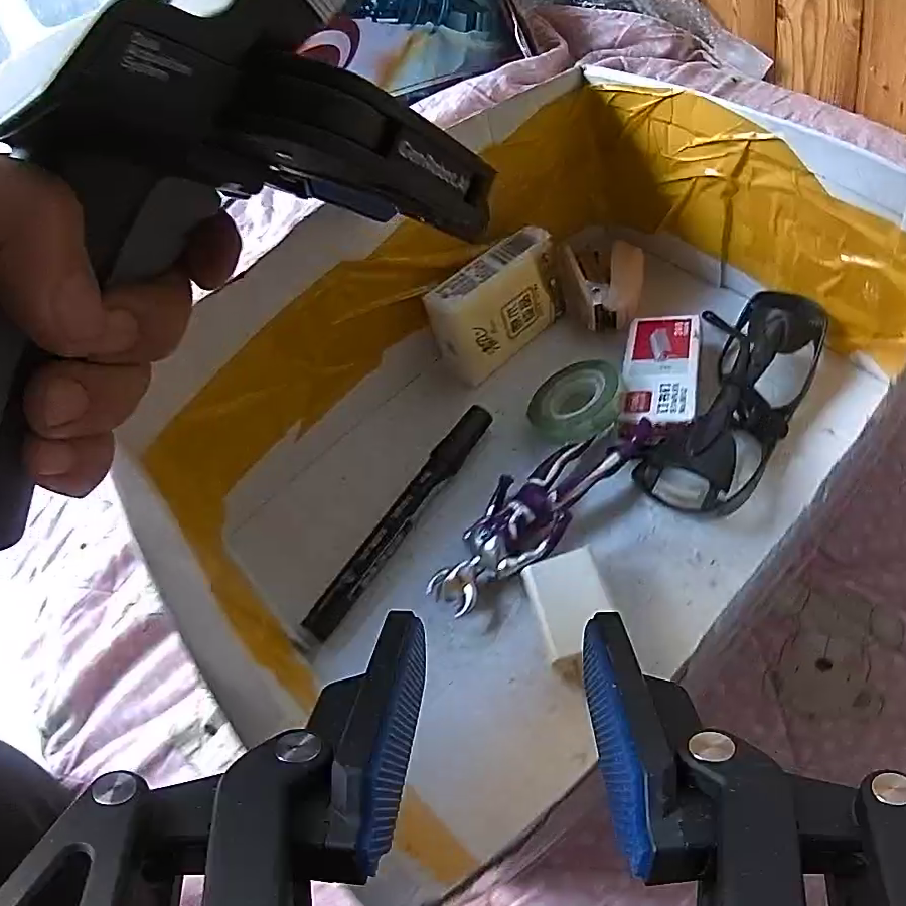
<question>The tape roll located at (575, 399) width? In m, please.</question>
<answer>Roughly 0.045 m.</answer>
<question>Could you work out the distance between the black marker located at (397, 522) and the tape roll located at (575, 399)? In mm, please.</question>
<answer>I'd say 101 mm.</answer>
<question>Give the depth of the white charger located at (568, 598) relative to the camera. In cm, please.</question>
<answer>About 23.3 cm.</answer>
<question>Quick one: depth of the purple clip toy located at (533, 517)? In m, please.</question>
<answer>The camera is 0.258 m from the purple clip toy located at (533, 517).</answer>
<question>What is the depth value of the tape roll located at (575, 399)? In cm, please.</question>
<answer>Close to 29.1 cm.</answer>
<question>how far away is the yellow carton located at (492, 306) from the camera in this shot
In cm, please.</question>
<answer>The depth is 29.8 cm.</answer>
